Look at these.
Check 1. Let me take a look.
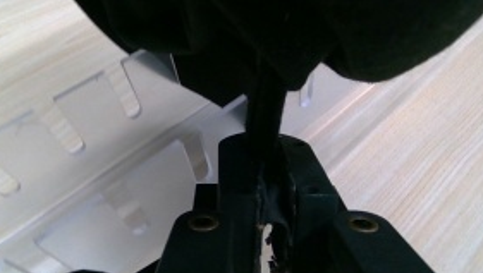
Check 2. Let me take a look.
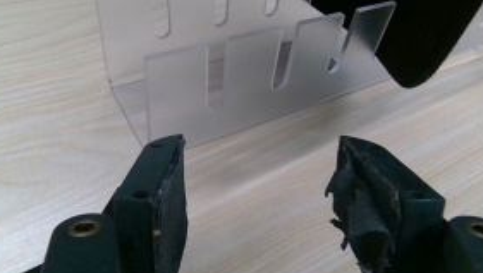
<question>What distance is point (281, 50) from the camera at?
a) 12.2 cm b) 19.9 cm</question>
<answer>b) 19.9 cm</answer>
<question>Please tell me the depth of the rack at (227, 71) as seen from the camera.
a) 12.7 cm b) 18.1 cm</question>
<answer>b) 18.1 cm</answer>
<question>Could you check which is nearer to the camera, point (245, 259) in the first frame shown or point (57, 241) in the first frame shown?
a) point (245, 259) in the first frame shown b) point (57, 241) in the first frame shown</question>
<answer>a) point (245, 259) in the first frame shown</answer>
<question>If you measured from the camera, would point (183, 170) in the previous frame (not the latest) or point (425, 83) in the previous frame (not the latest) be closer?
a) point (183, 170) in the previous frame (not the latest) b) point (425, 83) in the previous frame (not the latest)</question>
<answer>a) point (183, 170) in the previous frame (not the latest)</answer>
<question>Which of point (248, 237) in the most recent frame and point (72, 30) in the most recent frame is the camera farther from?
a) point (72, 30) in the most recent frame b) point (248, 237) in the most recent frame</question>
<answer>a) point (72, 30) in the most recent frame</answer>
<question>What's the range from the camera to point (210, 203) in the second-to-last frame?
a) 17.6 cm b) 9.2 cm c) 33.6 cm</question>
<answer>b) 9.2 cm</answer>
